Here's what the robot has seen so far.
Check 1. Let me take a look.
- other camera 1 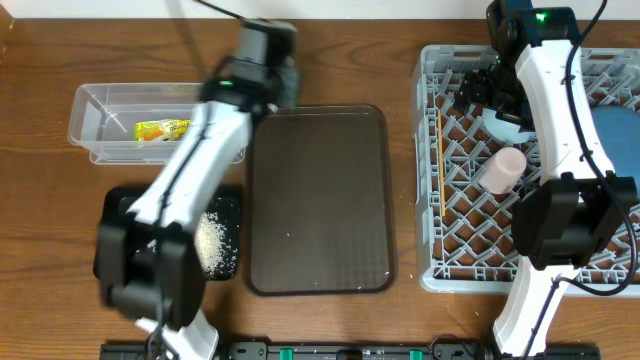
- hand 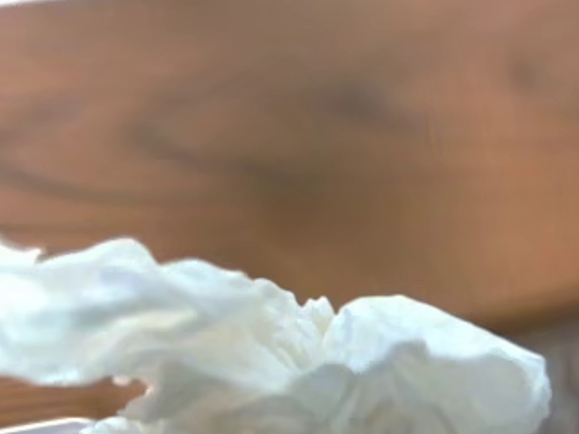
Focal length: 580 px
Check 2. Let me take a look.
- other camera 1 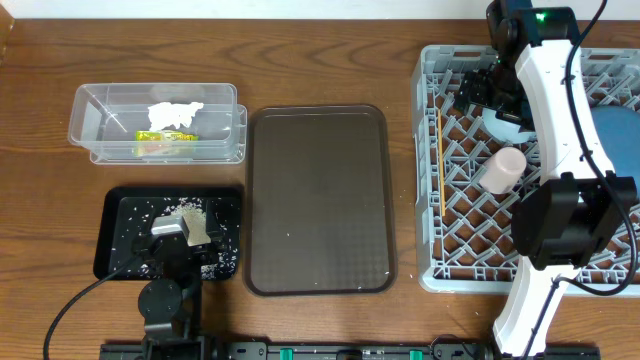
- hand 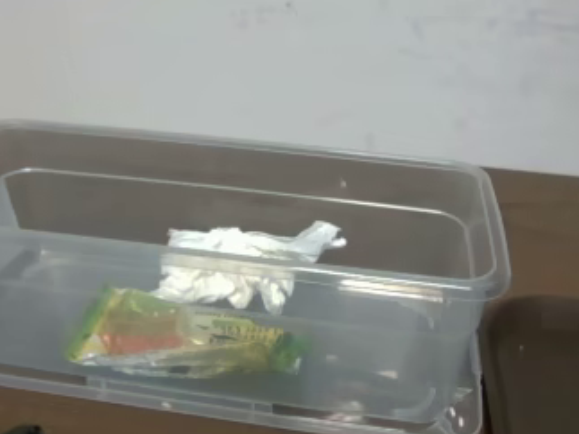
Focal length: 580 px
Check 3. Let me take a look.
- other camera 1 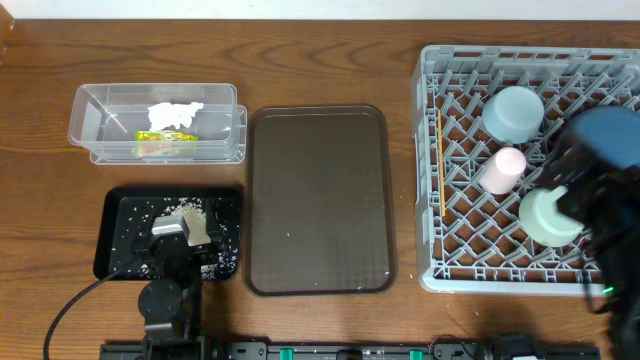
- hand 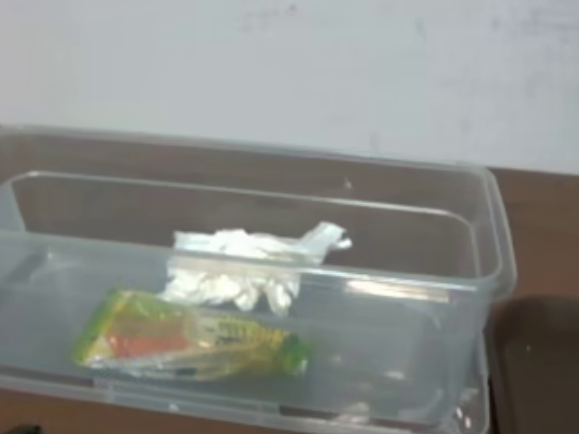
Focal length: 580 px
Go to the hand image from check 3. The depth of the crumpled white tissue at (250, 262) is 0.259 meters.
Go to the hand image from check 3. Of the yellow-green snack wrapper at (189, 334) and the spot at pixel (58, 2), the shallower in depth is the yellow-green snack wrapper at (189, 334).
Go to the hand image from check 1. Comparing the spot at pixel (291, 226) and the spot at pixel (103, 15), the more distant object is the spot at pixel (103, 15).
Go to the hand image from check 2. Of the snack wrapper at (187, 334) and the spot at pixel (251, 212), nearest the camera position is the snack wrapper at (187, 334).
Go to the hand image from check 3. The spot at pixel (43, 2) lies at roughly 0.634 meters from the camera.
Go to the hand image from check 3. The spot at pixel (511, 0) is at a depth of 0.532 meters.
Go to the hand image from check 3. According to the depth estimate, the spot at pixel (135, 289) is 0.281 meters from the camera.
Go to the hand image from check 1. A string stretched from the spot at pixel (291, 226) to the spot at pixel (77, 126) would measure 0.132 meters.
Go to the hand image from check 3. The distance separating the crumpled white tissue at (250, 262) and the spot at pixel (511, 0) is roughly 0.412 meters.
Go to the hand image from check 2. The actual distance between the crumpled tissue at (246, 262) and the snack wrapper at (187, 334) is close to 0.064 meters.
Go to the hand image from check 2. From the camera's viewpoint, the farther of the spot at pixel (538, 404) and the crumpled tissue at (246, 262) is the spot at pixel (538, 404).
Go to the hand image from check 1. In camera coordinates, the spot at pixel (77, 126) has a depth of 0.329 meters.
